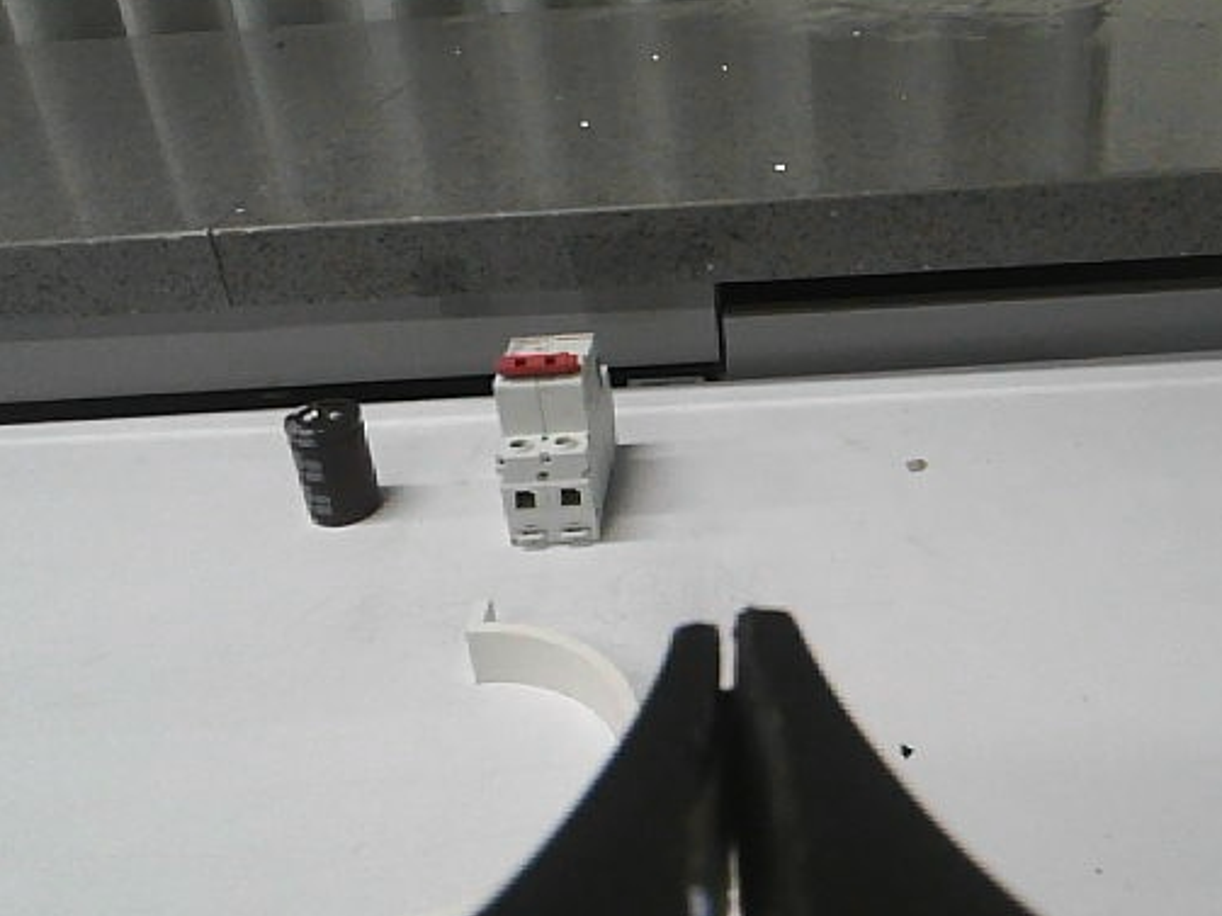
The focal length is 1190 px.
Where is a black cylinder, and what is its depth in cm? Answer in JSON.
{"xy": [326, 433], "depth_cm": 48.4}
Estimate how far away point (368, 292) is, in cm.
56.6
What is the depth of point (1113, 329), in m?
0.58
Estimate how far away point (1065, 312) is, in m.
0.58
